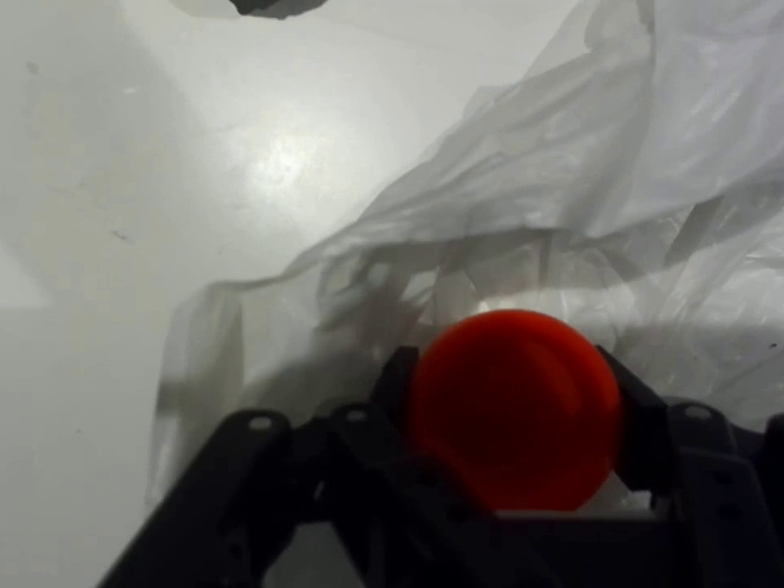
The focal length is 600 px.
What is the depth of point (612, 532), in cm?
9.3
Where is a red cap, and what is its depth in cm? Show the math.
Pixel: (513, 415)
Edges: (408, 408), (620, 411)
Size in pixels = √((620 − 408)² + (411 − 408)²) = 212 px
Physical size ≈ 5.0 cm
Depth = focal length × physical size / size in pixels = 600 × 5.0 / 212 = 14.2 cm
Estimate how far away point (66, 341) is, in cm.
20.4
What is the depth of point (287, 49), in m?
0.192
